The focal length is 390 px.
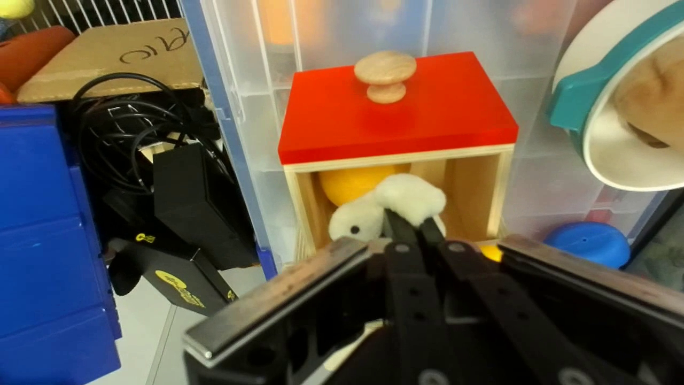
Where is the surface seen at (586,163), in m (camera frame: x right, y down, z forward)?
(0.153, -0.018, 0.244)

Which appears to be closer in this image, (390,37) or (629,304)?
(629,304)

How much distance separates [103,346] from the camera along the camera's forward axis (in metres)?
0.482

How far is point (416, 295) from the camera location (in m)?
0.096

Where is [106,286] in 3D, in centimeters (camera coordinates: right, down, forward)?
(-27.8, 11.1, 46.5)

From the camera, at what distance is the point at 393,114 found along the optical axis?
206 mm

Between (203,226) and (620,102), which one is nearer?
(620,102)

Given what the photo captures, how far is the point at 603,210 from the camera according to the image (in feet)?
1.211

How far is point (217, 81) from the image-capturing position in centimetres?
27.6

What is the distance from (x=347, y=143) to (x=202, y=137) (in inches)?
12.00

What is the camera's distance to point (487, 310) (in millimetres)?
91

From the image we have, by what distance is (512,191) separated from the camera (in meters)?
0.349

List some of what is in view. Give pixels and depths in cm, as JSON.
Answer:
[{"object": "drawer", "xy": [398, 134], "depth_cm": 19.2}]

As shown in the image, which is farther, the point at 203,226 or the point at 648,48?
the point at 203,226

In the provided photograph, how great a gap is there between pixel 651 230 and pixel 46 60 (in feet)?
2.554

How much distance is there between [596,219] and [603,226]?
0.019 meters

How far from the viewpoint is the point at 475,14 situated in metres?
0.246

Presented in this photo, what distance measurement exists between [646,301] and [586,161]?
17.1 cm
